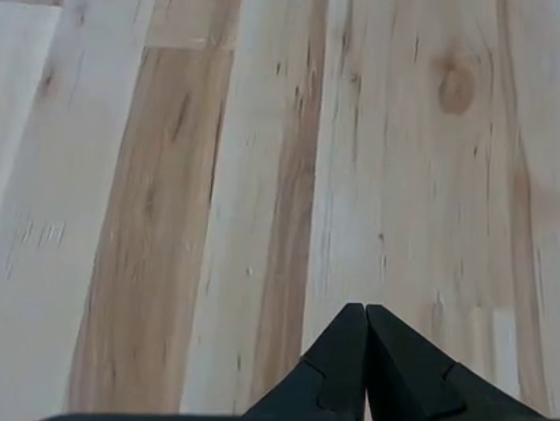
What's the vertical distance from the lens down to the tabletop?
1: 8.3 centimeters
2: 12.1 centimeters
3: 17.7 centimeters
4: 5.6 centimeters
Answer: 3
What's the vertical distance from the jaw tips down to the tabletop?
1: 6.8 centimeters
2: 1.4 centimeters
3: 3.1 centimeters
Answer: 1
